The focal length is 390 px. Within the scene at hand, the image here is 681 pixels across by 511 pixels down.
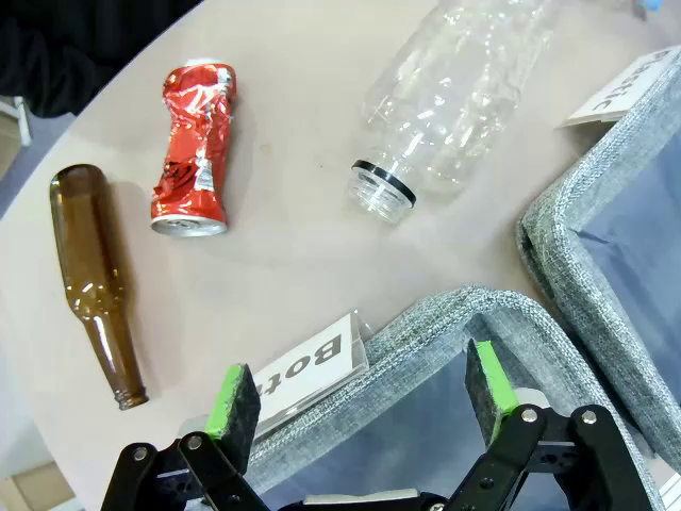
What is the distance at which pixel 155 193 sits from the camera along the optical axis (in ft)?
0.770

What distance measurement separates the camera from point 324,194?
263 millimetres

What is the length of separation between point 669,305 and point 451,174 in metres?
0.193

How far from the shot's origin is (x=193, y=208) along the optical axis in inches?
8.89

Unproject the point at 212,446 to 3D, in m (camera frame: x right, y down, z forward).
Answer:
(-0.035, 0.050, 0.091)

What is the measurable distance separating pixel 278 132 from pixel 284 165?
28mm

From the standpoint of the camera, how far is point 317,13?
0.918ft

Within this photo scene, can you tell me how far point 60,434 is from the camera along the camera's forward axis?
286 mm

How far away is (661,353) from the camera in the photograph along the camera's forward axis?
204mm

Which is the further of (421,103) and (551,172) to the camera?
(551,172)

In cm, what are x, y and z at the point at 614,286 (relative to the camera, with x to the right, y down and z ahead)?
(18.6, 1.7, 21.7)

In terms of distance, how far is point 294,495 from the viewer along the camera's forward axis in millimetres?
242

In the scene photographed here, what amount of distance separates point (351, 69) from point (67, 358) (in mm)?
356

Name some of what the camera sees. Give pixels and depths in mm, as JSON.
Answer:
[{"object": "can", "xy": [194, 147], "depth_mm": 239}]

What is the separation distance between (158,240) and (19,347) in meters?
0.233

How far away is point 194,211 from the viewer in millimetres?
226

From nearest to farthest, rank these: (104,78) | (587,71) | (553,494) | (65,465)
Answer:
(553,494)
(587,71)
(65,465)
(104,78)

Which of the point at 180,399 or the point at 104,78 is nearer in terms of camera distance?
the point at 180,399
